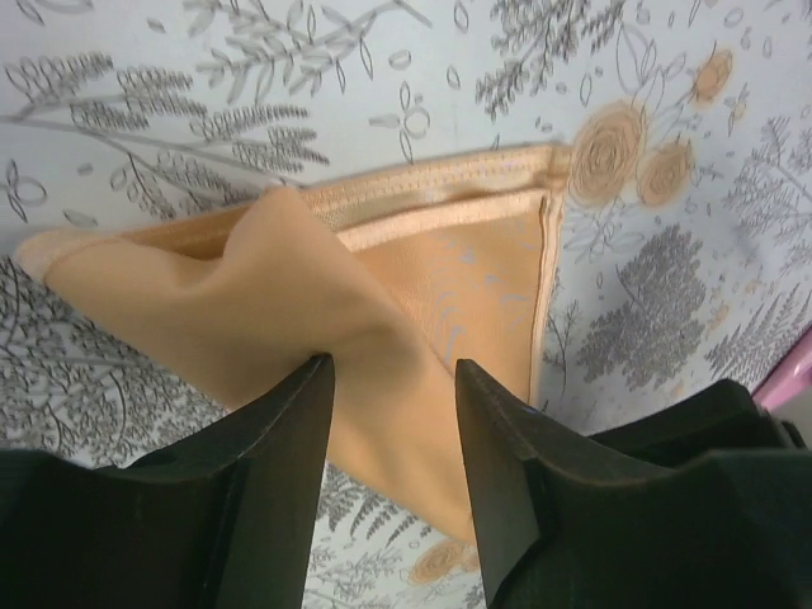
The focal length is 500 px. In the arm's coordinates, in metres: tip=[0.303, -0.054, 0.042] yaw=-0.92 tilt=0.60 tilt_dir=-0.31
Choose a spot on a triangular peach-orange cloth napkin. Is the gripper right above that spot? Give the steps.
Triangular peach-orange cloth napkin: pixel (407, 272)
Spot straight below the gripper: (378, 354)
Error right in the image ≈ 0.019 m
Error up in the image ≈ 0.017 m
Image right, in the arm's axes = (cos(yaw), sin(yaw)) = (cos(-0.92), sin(-0.92)) = (0.606, -0.796)
Image up, in the arm's axes = (-sin(yaw), cos(yaw)) = (0.796, 0.606)
Move = error right × image right + error up × image up = 0.019 × (0.606, -0.796) + 0.017 × (0.796, 0.606) = (0.025, -0.005) m
New position = tip + move = (0.303, -0.054) + (0.025, -0.005) = (0.328, -0.059) m
Distance to move = √(0.025² + (-0.005)²) = 0.025 m
Lined up (within 0.02 m)? 0.025 ≥ 0.02, so no
